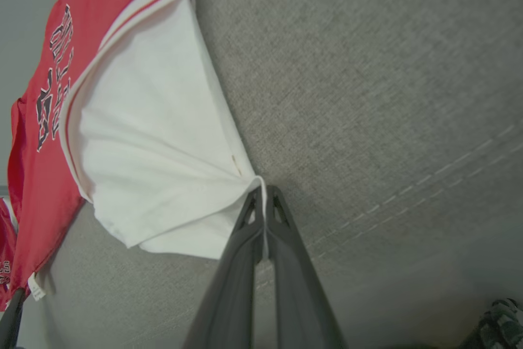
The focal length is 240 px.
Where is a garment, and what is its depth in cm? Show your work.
Position in the image: (164, 176)
Edge pixels: (112, 39), (196, 255)
Apparent size = √((196 - 112)² + (255 - 39)²) = 232 px
True size ≈ 11.8 cm
Distance from the camera = focal length · true size / apparent size = 240 · 11.8 / 232 = 12.2 cm
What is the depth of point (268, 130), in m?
0.097
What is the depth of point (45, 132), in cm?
25.0
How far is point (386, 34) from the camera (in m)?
0.071
